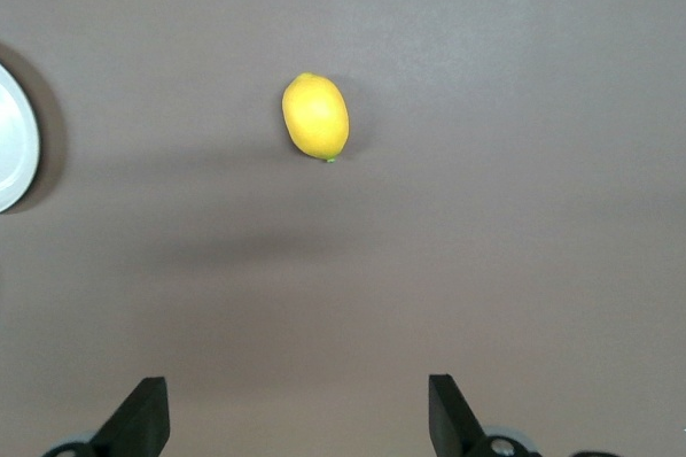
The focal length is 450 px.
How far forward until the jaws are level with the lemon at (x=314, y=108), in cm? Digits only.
28.2
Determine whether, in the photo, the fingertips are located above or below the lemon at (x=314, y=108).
below
